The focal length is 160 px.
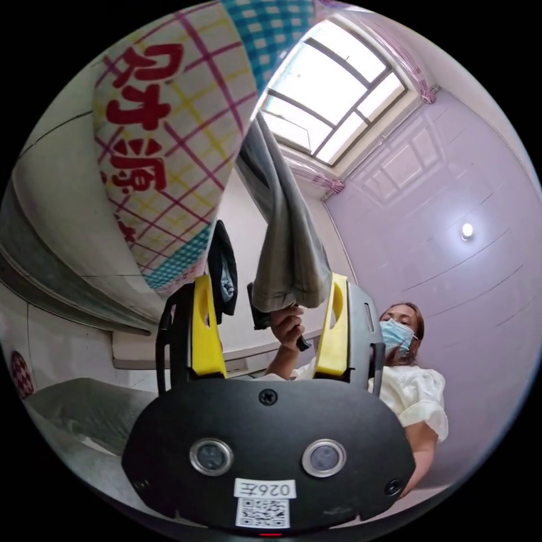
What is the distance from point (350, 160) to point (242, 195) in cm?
170.7

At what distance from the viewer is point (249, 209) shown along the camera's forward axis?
5.771 ft

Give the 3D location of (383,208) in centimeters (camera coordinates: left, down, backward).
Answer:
(-143.6, -88.8, -167.0)

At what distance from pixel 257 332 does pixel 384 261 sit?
1789mm

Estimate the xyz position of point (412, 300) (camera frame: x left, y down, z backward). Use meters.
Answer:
(-1.663, 0.281, -1.448)

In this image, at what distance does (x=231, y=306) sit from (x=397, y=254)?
6.494ft

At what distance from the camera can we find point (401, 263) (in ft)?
5.128

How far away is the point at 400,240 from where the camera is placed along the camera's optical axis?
5.025 ft

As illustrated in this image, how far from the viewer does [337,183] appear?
2108mm

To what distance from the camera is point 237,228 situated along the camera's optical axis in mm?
1622

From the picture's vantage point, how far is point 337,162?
6.729ft

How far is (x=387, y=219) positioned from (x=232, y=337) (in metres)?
2.242

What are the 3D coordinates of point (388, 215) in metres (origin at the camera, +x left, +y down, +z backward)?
(-1.476, -0.781, -1.621)

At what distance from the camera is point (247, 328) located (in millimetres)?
1347

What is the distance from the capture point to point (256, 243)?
166.2 cm

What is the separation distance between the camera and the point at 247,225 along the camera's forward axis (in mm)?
1683
